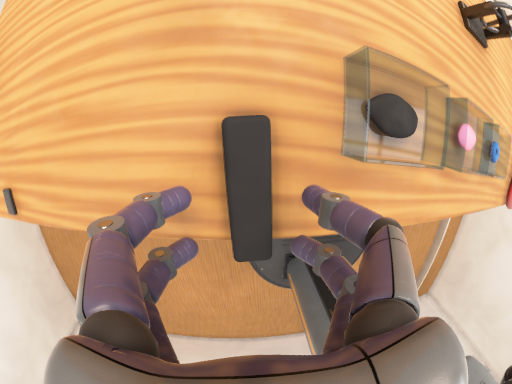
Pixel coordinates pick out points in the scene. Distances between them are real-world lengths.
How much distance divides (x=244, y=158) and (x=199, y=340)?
5.952ft

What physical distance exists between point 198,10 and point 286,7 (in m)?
0.08

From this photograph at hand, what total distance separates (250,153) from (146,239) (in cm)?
110.7

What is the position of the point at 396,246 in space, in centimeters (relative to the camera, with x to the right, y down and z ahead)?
(5.3, 2.1, 6.0)

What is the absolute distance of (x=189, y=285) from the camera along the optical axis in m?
1.14

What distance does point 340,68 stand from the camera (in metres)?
0.15

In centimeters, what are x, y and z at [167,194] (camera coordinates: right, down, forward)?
(-5.9, 0.2, 12.3)

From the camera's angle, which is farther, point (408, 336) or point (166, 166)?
point (166, 166)

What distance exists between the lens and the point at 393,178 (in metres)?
0.19

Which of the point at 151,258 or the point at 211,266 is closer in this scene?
the point at 151,258

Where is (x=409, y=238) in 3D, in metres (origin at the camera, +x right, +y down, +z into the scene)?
(1.193, 0.362, 1.191)

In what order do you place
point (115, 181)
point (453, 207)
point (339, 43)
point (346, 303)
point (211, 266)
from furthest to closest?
1. point (211, 266)
2. point (453, 207)
3. point (115, 181)
4. point (339, 43)
5. point (346, 303)

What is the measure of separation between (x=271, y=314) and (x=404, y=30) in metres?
1.61

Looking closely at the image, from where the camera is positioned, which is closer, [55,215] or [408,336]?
[408,336]

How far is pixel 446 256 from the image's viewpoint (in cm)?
138.5

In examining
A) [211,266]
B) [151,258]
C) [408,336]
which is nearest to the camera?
[408,336]

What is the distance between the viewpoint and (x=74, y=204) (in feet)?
0.57

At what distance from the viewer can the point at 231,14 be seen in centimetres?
12.9

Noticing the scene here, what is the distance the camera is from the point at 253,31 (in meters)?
0.14

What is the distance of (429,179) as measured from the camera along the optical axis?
0.20 metres

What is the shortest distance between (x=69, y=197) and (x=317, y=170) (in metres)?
0.29

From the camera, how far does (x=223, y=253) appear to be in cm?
107.3
